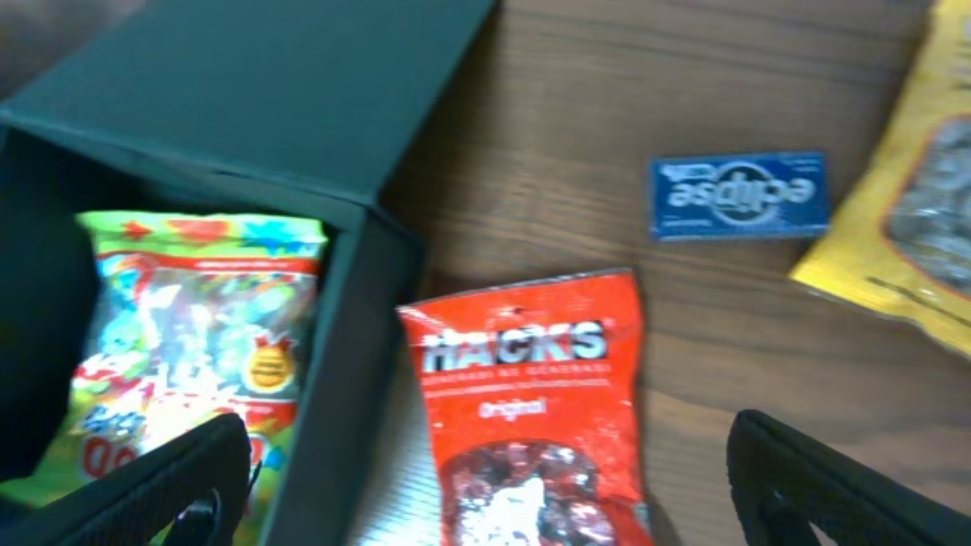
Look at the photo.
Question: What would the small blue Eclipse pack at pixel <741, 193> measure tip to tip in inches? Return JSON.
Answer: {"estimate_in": 3.1}

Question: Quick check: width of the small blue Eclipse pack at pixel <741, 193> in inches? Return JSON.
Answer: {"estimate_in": 1.5}

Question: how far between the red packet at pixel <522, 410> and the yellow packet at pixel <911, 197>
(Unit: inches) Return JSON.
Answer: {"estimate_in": 7.5}

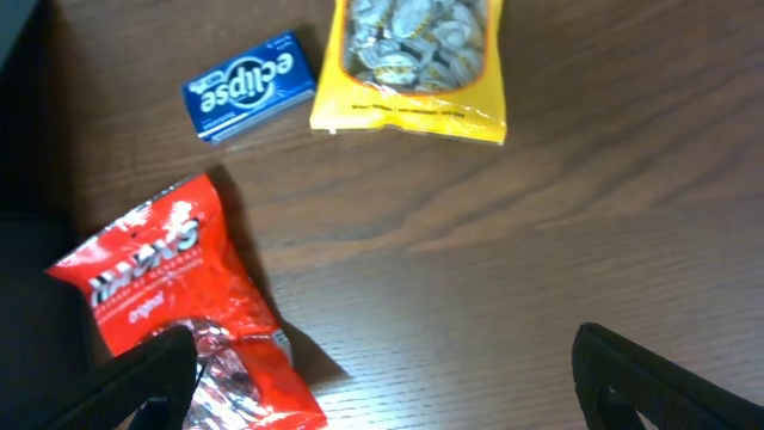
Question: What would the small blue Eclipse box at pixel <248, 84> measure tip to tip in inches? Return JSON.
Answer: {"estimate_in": 3.0}

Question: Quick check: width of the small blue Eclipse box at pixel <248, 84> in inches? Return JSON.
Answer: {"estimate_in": 1.6}

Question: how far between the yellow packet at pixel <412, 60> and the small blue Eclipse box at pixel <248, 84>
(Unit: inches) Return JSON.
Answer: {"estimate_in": 3.8}

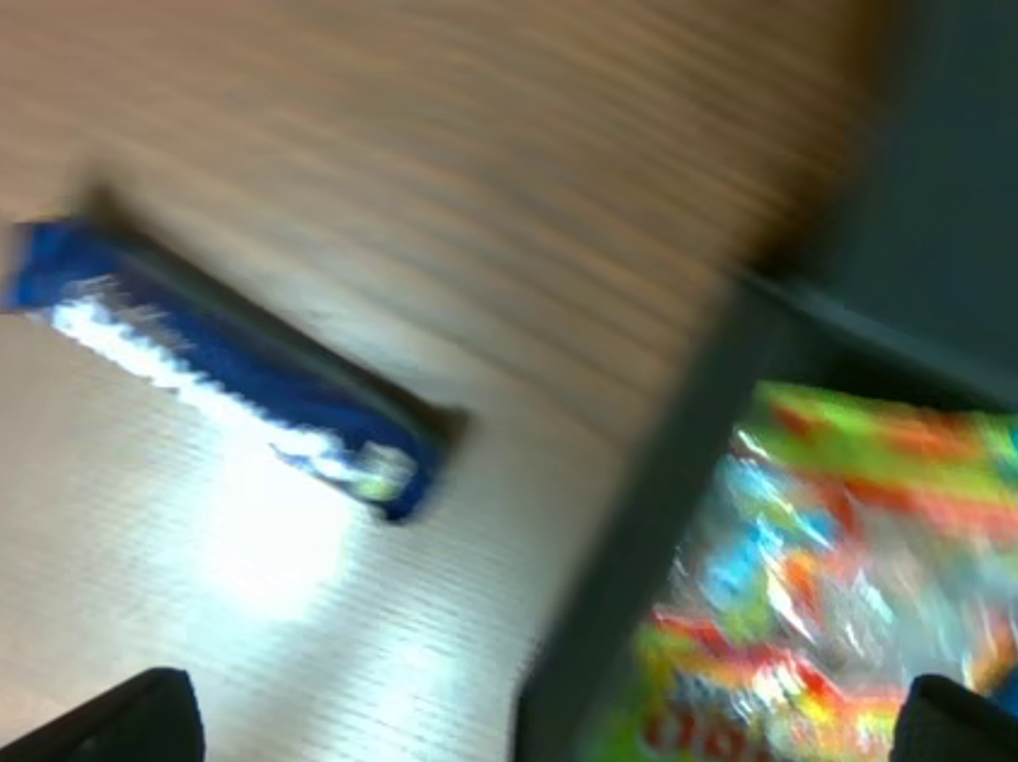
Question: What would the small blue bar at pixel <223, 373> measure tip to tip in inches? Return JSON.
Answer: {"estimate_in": 5.5}

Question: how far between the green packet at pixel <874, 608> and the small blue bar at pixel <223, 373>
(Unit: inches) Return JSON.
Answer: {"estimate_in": 8.7}

